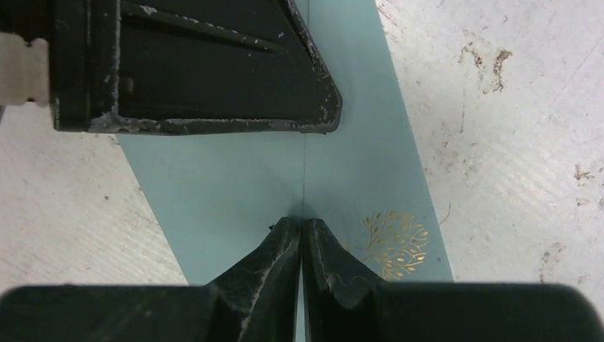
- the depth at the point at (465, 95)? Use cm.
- Approximately 14 cm.
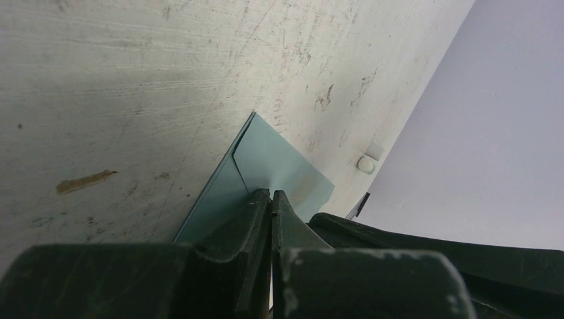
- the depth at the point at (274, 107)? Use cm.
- Approximately 12 cm.
